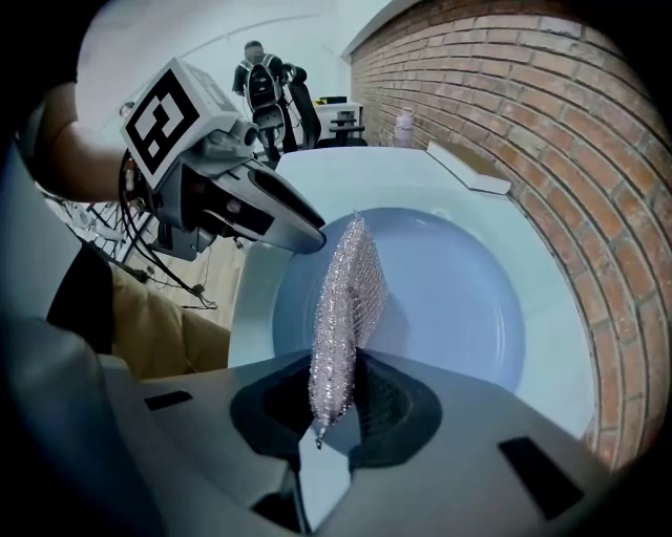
- Depth reading at pixel (300, 176), in m?
- 0.306 meters
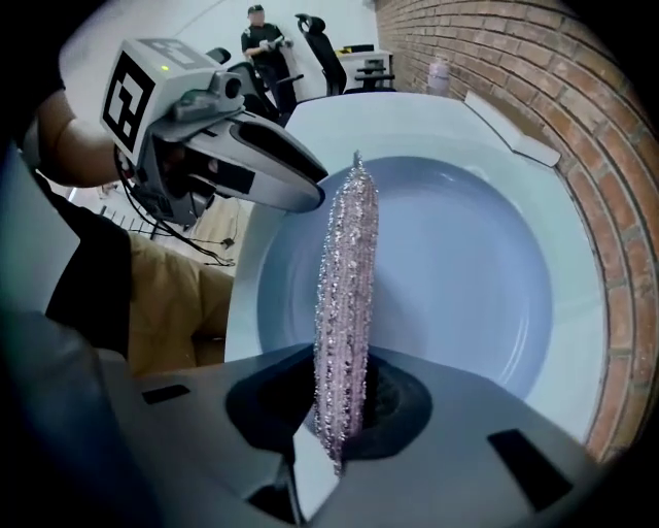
- Depth reading at pixel (427, 358), in m?
- 0.105 meters
